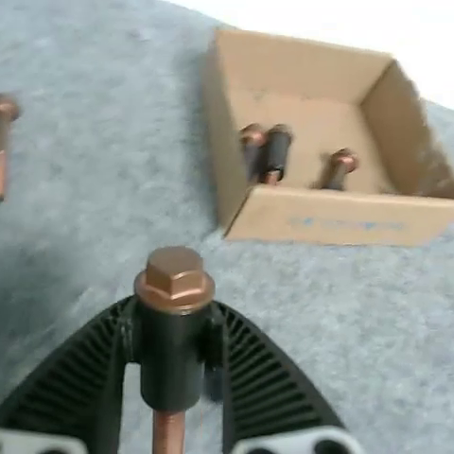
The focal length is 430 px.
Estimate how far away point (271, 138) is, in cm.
31.0
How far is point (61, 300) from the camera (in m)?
0.225
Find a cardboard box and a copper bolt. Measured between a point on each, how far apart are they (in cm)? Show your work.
Cardboard box: pixel (340, 96), depth ≈ 38.1 cm
Copper bolt: pixel (3, 109), depth ≈ 27.6 cm
Gap across the image ≈ 25.5 cm
Depth gap = 38.1 − 27.6 = 10.5 cm
Total distance = √(gap across the image² + depth gap²) = √(25.5² + 10.5²) = 27.6 cm
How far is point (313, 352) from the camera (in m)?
0.245
